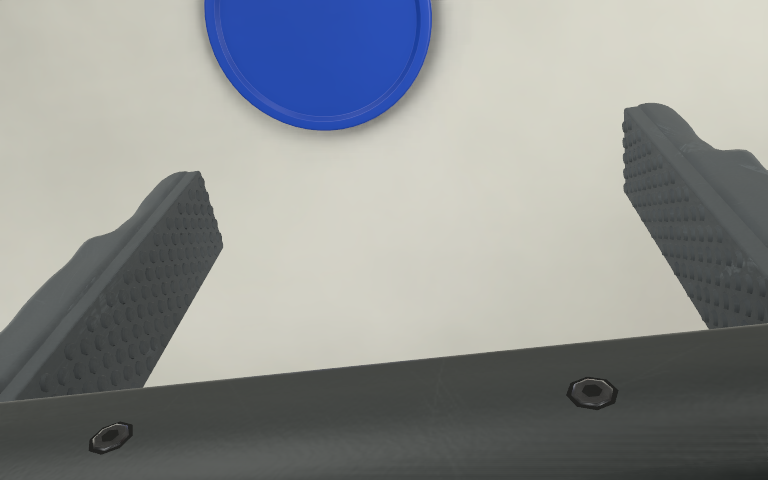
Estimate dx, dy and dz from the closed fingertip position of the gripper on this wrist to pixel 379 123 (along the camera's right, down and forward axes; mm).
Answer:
(-9, -42, 159)

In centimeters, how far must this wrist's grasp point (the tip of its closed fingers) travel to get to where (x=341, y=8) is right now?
15.7

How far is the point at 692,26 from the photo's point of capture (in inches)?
12.30

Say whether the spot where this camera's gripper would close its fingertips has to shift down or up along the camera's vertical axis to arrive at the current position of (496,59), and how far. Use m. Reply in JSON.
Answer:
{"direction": "up", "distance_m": 0.069}

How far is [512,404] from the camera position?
2.67 inches

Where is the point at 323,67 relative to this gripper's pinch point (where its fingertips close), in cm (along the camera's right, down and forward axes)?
(-3.6, -6.6, 14.0)

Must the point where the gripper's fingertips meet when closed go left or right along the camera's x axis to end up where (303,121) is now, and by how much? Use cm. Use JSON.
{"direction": "left", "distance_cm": 4.6}

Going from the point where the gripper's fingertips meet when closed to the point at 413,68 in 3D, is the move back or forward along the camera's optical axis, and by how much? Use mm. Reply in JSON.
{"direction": "forward", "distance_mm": 136}

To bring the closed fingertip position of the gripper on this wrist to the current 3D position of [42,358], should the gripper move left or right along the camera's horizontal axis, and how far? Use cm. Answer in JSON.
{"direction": "left", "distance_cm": 6.3}

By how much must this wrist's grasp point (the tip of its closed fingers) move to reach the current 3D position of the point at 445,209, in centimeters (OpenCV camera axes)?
(2.5, 0.0, 17.9)

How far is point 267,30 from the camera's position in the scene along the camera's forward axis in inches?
12.55

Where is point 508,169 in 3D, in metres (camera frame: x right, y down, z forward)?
(0.063, -0.036, 0.351)

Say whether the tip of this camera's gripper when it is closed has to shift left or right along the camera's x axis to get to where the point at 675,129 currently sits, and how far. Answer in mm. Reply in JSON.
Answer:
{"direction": "right", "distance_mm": 57}

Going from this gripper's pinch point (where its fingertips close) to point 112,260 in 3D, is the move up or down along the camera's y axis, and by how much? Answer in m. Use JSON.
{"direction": "down", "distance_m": 0.020}

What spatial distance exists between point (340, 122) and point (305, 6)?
5.6 cm

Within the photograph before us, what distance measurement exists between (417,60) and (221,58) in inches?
3.63

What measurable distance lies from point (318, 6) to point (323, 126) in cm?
5.6

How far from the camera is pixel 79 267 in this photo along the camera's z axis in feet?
0.464

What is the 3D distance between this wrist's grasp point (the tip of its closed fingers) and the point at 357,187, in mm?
178

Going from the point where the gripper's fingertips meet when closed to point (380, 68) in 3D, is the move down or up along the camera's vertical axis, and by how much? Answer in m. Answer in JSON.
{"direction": "up", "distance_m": 0.065}
